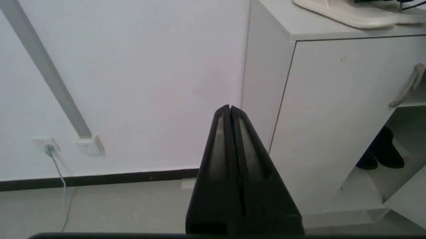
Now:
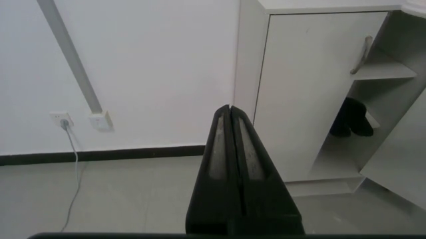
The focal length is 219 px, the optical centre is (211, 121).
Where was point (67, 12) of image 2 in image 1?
[43, 28]
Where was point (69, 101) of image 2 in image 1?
[53, 126]
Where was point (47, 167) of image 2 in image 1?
[32, 194]
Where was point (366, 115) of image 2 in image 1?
[392, 141]
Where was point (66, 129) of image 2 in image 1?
[51, 154]
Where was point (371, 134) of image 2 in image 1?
[402, 165]
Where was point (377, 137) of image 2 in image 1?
[408, 166]
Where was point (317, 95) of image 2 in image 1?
[346, 131]
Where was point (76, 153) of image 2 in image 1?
[62, 179]
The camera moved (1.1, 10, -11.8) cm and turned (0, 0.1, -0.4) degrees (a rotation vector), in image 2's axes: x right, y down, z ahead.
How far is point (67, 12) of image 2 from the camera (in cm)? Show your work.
Match in image 1: (43, 28)
Lens distortion: small
Corrected for the turn = (43, 28) rotated by (0, -0.1, 0.4) degrees = (43, 27)
Parallax in x = 43 - 67 = -24 px
Pixels from centre = 43 - 211 = -168 px
Depth = (focal length · move right - pixels from centre · move ahead) / parallax = (219 · 1.1 - (-168) · (-11.8)) / (-24) = (240.9 - 1982.4) / (-24) = -1741.5 / (-24) = 72.6 cm
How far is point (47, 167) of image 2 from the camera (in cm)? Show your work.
Match in image 1: (32, 194)
Lens distortion: small
Corrected for the turn = (32, 194) rotated by (0, -0.1, 0.4) degrees = (31, 193)
Parallax in y = 193 - 167 = 26 px
Pixels from centre = 193 - 121 = 72 px
Depth = (focal length · move down - pixels from centre · move ahead) / parallax = (219 · 10 - 72 · (-11.8)) / 26 = (2190 - (-849.6)) / 26 = 3039.6 / 26 = 116.9 cm
